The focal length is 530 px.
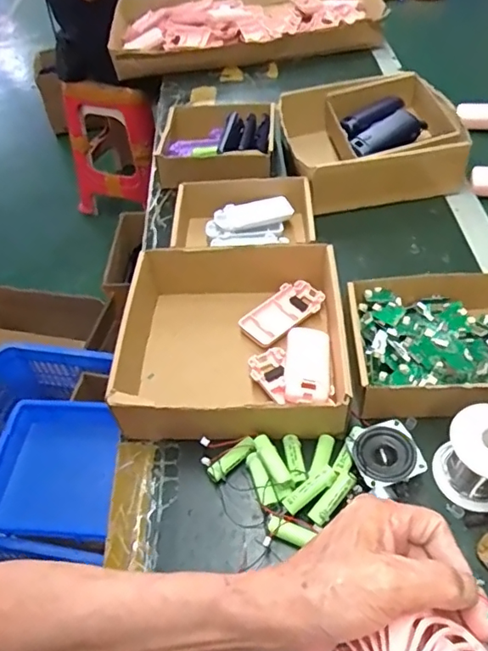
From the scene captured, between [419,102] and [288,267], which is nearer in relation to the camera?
[288,267]

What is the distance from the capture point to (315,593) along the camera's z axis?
10.51 inches

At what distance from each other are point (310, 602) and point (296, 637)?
0.022 m

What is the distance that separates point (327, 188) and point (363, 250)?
0.297ft

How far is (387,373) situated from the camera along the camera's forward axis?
501 millimetres

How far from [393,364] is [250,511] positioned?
0.191m

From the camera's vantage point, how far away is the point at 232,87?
96.1 centimetres

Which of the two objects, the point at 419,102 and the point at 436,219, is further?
the point at 419,102

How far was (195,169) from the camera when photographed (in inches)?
28.84

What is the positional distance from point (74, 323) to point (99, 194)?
64.7cm

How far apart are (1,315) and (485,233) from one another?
1049mm

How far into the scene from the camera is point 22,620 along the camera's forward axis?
0.951 ft

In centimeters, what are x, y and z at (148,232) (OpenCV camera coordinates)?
(-12.5, -12.0, 69.2)

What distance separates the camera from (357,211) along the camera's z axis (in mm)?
687

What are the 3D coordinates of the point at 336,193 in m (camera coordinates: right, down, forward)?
(0.114, -0.163, 0.664)

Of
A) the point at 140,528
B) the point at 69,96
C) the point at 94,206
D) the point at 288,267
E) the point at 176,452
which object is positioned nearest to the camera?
the point at 140,528

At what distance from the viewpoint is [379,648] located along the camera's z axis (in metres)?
0.274

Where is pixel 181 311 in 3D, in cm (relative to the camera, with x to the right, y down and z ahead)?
(-7.1, -1.6, 59.9)

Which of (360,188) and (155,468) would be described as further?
(360,188)

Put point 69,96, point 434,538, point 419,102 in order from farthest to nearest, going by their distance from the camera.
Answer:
point 69,96, point 419,102, point 434,538

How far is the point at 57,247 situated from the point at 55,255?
3.0cm

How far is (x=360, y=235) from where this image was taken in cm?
66.2

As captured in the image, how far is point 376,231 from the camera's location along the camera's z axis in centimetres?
66.8
